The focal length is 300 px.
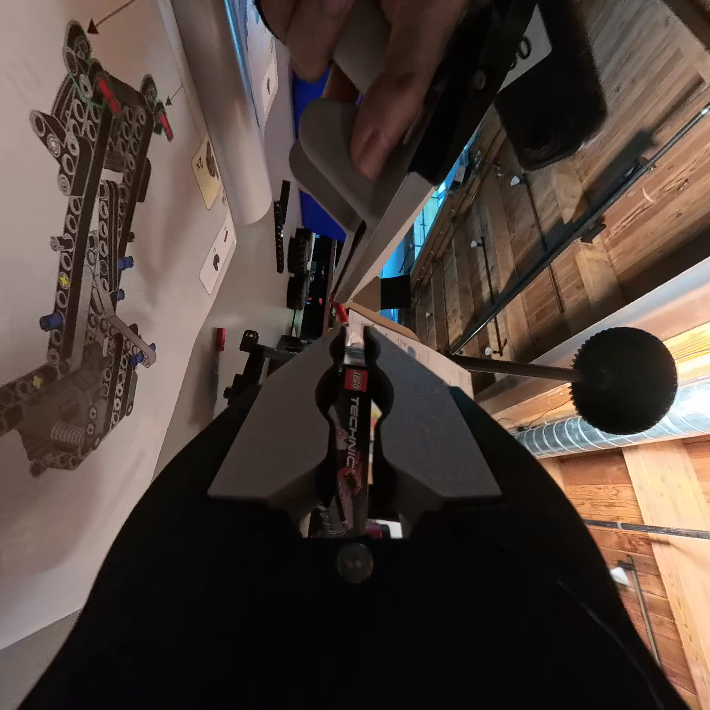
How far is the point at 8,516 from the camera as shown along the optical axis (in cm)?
7.1

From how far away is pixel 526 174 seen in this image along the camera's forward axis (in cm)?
433.0

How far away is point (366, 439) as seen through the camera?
0.38 m

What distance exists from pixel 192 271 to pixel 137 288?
0.04 m

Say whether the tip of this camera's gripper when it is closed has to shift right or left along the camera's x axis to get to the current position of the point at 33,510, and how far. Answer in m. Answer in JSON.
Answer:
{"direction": "left", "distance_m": 0.084}

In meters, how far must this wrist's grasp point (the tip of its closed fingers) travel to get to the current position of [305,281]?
0.38

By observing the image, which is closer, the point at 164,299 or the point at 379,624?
the point at 379,624

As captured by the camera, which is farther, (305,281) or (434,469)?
(305,281)

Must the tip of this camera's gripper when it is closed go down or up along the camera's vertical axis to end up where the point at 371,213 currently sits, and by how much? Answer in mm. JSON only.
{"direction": "up", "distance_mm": 47}

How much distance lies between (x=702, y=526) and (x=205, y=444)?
3174 mm

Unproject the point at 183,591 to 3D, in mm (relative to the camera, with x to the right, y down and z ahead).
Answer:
(-26, 37, 46)

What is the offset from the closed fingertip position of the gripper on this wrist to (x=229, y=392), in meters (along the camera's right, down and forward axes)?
(-0.083, 0.039, 0.045)

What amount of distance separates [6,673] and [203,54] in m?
0.21

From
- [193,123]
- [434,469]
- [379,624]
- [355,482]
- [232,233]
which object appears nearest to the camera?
[379,624]

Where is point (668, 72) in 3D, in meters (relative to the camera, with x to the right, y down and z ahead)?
(2.684, -2.418, 2.548)

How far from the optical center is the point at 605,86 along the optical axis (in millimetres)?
3153

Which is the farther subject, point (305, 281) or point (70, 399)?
point (305, 281)

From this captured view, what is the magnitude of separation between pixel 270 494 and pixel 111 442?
79 mm

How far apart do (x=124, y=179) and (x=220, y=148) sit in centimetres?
7.8

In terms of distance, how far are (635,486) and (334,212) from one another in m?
2.98

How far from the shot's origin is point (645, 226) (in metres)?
2.64

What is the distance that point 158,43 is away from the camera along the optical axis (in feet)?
0.33

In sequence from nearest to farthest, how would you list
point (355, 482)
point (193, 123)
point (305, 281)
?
point (193, 123), point (355, 482), point (305, 281)

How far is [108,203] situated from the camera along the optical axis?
0.295 ft

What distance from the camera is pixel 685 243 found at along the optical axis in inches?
92.02

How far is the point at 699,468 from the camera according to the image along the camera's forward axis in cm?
208.0

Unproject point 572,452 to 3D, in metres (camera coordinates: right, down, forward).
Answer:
(1.685, 0.750, 2.303)
